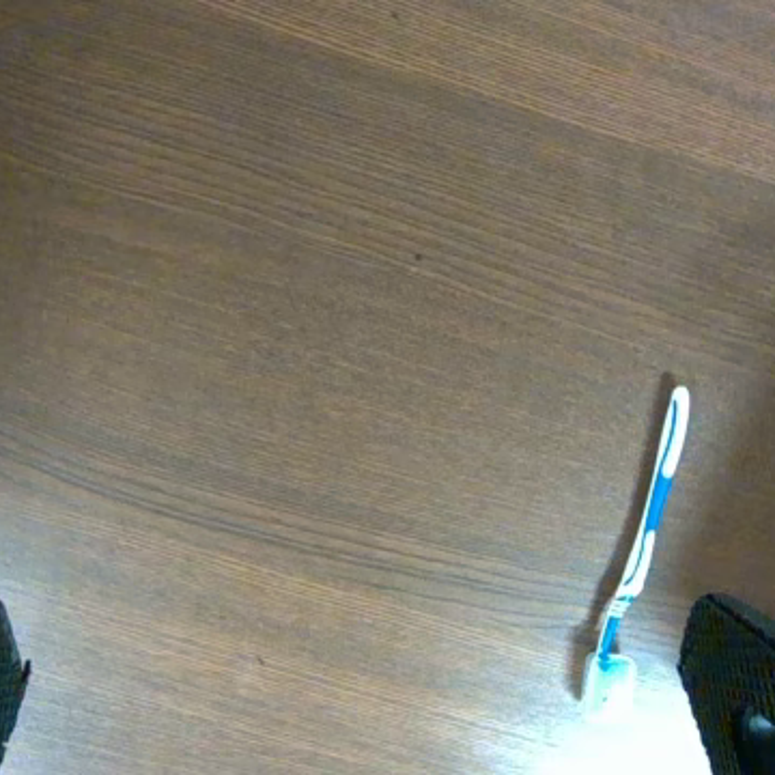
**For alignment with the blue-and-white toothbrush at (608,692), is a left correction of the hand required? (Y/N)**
N

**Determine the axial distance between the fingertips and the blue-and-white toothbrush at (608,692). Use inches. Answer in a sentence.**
Along the gripper's pointing direction, the blue-and-white toothbrush at (608,692) lies ahead of the fingertips by 8.1 in.

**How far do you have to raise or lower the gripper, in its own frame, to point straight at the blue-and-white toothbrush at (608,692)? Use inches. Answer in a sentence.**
The up/down offset of the blue-and-white toothbrush at (608,692) from the tool axis, in gripper coordinates, is 9.9 in down.

